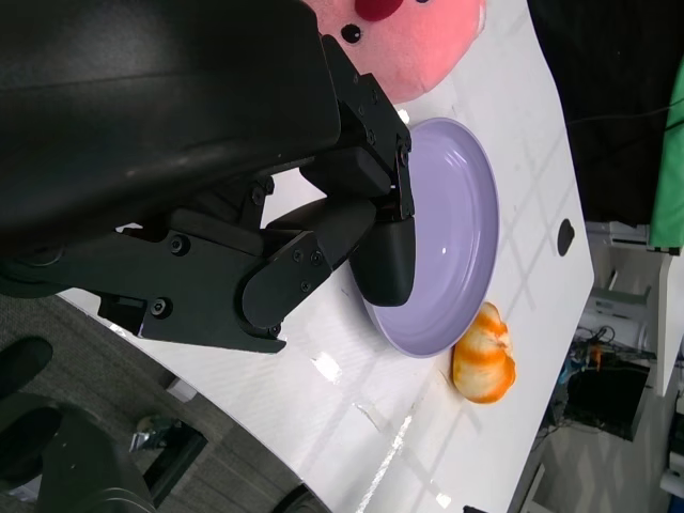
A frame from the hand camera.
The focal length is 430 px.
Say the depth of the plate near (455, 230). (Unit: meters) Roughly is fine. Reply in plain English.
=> The camera is separated from the plate near (455, 230) by 0.42 m.
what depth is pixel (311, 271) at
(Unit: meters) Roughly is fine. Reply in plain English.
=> The distance between the lens and pixel (311, 271) is 0.11 m.
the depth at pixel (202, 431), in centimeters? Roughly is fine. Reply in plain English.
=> The camera is separated from pixel (202, 431) by 102 cm.
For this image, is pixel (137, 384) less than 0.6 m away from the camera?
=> No
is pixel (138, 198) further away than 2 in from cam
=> Yes
